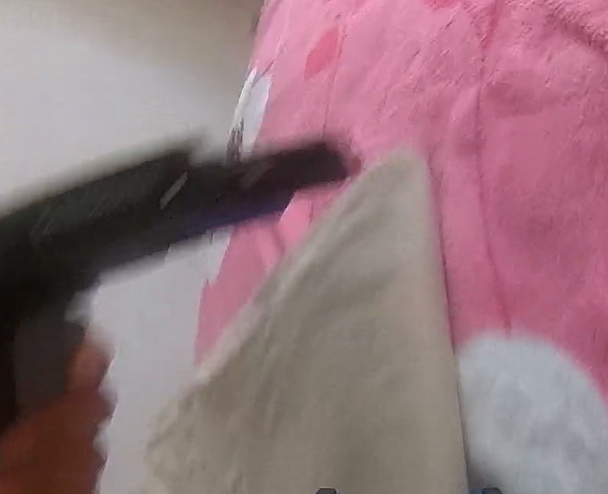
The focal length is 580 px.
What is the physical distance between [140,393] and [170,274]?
0.868 ft

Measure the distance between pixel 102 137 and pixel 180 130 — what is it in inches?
7.44

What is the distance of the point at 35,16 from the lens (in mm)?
1274

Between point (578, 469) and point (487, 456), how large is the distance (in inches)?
1.38

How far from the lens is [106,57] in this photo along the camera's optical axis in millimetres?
1329

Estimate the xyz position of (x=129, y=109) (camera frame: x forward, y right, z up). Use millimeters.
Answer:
(1319, -423, 339)

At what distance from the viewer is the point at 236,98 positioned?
1445mm

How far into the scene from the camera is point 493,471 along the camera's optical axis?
0.155 m

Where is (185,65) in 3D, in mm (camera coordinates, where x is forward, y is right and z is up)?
(1411, -311, 469)

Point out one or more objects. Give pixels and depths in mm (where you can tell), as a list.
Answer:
- pale floor (25, 27): 1258 mm
- beige folded cloth (351, 392)

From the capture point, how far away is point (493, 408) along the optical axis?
16.4 cm

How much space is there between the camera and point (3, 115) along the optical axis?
3.872 ft

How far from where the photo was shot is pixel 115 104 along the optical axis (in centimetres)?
131.0

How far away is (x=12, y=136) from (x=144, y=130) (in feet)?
1.044

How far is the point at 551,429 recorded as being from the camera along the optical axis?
5.55 inches
